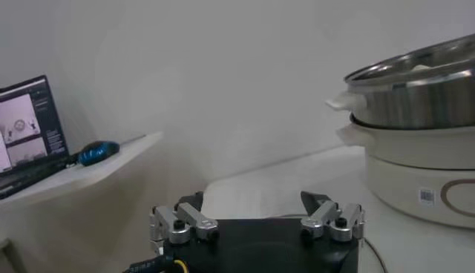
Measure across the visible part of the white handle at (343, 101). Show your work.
Actual size: about 5.9 cm
Endpoints: (330, 100), (366, 103)
Size in the image = sqrt((366 - 330)^2 + (103 - 100)^2) = 36 px
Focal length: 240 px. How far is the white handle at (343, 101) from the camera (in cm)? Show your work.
Depth = focal length * actual size / size in the image = 240 * 5.9 / 36 = 39.3 cm
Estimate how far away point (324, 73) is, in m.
0.68
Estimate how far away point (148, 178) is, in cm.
79.6
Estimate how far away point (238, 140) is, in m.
0.75
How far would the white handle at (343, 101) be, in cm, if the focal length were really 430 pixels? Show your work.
Depth = focal length * actual size / size in the image = 430 * 5.9 / 36 = 70.5 cm
